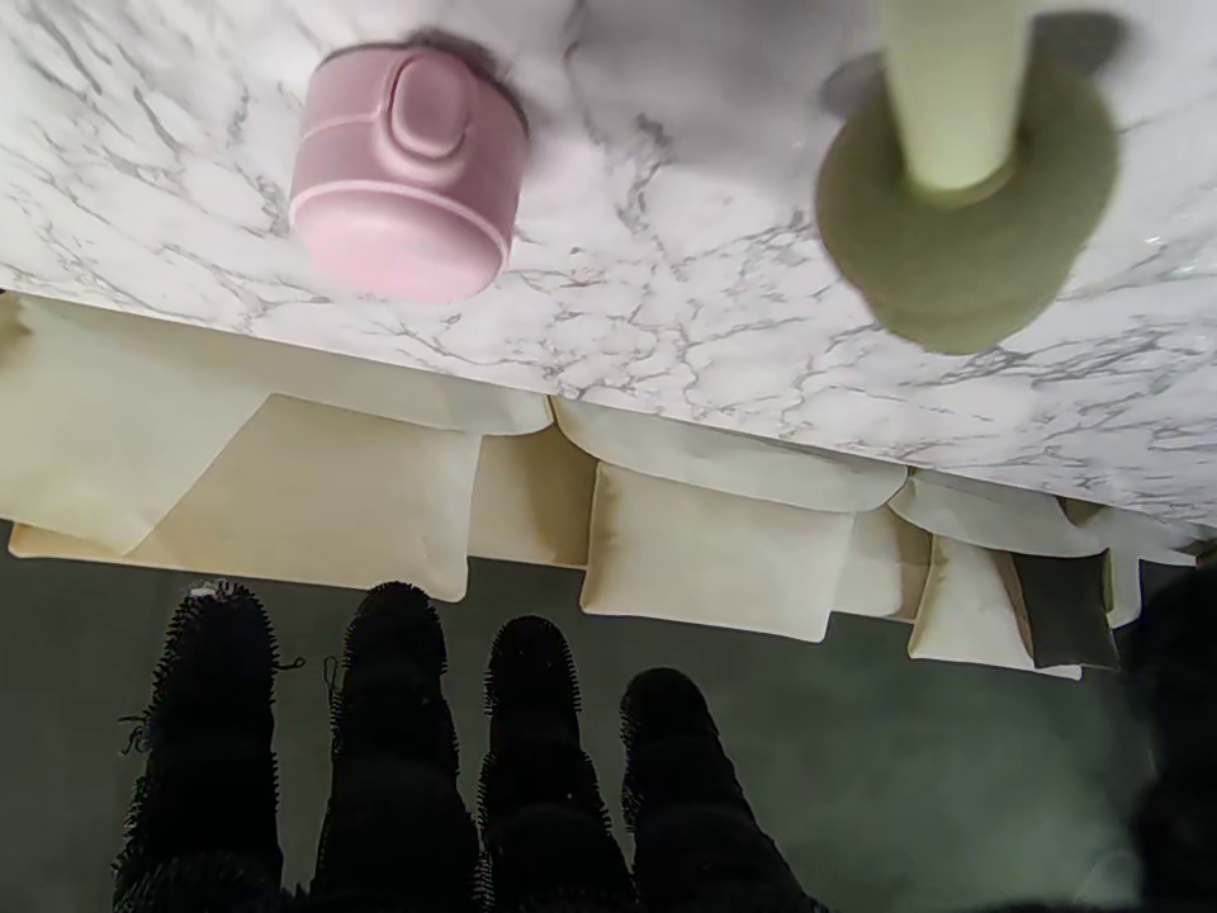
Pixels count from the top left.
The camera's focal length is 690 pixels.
What does the ringed pink cap at x=410, y=166 measure across? Use centimeters. Tell me briefly.
Close to 5.8 centimeters.
Need depth of the ringed pink cap at x=410, y=166 from the camera. Use centimeters. Tell me briefly.
Maybe 16.9 centimeters.
